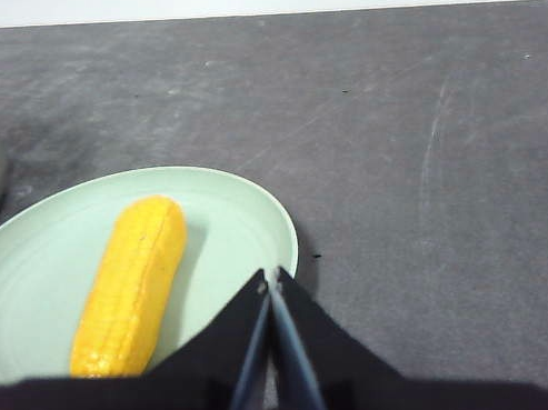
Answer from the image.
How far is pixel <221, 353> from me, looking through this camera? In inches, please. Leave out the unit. 3.4
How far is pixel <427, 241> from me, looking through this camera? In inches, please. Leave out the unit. 12.4
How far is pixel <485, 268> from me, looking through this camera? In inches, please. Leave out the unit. 11.6
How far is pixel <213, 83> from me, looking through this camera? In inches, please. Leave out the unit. 22.0
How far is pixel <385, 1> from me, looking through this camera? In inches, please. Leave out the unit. 28.6
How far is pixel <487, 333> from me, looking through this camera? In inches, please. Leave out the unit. 10.1
